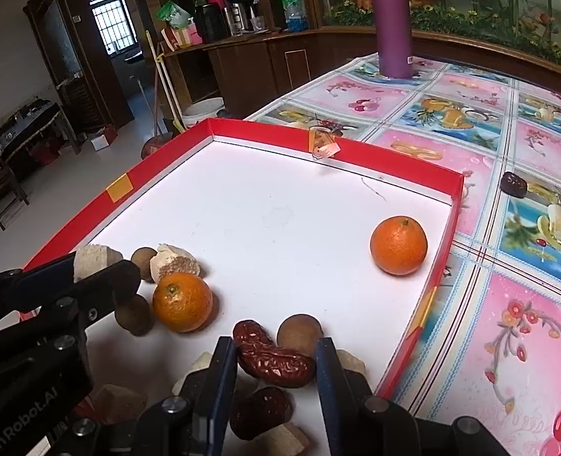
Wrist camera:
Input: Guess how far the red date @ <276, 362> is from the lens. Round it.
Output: 11cm
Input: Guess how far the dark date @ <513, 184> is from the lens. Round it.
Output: 21cm
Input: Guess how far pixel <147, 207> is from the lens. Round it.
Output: 26cm
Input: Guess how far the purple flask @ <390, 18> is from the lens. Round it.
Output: 40cm
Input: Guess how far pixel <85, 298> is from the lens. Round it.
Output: 10cm
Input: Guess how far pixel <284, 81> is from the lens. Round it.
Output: 143cm
